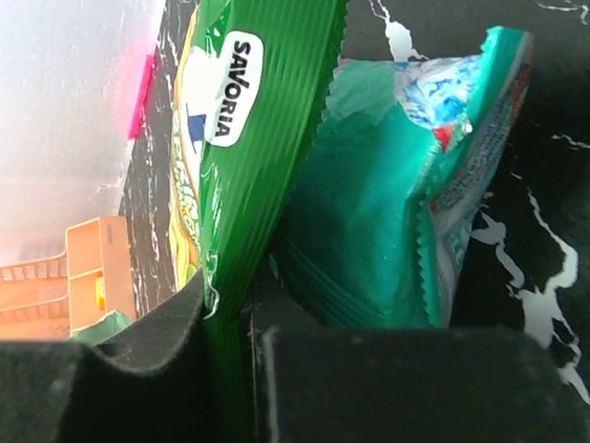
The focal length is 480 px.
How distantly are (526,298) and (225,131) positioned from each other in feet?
0.294

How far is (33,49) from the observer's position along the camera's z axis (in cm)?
49.6

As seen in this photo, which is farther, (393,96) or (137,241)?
(137,241)

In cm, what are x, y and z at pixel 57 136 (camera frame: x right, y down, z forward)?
(-33.2, -11.9, 63.6)

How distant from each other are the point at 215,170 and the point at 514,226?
0.270 ft

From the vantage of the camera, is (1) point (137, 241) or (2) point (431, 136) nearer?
(2) point (431, 136)

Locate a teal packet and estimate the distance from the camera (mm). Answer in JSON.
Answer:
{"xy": [404, 224], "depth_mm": 107}

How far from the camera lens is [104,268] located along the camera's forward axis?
2.271ft

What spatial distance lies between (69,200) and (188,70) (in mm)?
769

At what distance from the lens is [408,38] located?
0.530 ft

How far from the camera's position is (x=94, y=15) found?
1.575 ft

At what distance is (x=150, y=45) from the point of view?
519 millimetres

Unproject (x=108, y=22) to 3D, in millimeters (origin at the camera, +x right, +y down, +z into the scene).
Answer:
(-202, -215, 492)

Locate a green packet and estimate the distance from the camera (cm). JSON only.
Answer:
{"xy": [256, 91], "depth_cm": 9.6}

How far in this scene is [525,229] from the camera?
12.8 centimetres

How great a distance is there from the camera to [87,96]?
0.582m

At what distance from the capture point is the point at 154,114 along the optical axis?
52.8 centimetres

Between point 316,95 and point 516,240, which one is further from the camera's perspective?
point 516,240

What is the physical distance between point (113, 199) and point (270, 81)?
79.5 centimetres
